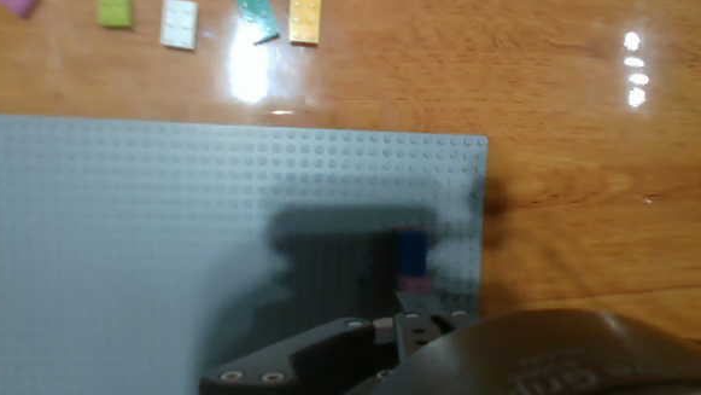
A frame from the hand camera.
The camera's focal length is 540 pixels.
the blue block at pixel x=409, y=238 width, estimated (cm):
1.6
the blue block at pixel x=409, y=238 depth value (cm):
30.1
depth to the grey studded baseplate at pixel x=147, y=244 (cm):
30.7
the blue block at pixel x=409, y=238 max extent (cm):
2.5
